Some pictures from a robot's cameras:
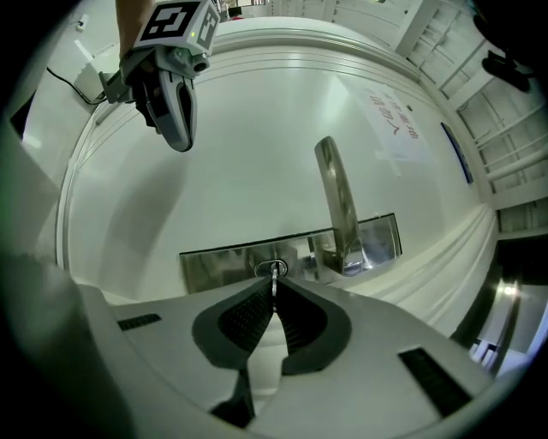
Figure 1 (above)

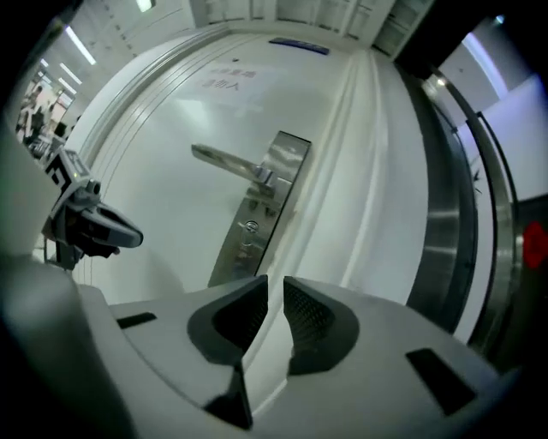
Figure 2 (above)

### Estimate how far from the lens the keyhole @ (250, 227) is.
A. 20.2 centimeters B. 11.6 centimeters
A.

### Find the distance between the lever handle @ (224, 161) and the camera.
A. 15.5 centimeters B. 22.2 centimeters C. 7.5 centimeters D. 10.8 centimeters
A.

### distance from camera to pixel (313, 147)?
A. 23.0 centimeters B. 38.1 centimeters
A.

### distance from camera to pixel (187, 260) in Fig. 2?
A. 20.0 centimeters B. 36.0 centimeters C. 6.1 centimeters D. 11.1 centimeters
A.

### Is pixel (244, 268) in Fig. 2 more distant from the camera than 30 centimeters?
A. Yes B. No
B.

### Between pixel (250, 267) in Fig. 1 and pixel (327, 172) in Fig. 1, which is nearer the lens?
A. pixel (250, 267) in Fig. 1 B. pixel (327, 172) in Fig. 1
B.

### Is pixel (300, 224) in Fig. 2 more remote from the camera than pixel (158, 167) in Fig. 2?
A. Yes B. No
B.

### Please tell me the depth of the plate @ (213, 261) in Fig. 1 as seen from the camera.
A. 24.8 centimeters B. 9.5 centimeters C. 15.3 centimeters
C.

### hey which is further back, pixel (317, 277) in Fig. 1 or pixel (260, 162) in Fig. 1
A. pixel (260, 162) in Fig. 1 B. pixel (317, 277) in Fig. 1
A.

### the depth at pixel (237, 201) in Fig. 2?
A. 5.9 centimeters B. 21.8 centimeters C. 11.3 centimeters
B.

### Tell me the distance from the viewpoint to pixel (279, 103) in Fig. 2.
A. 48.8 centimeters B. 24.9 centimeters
B.

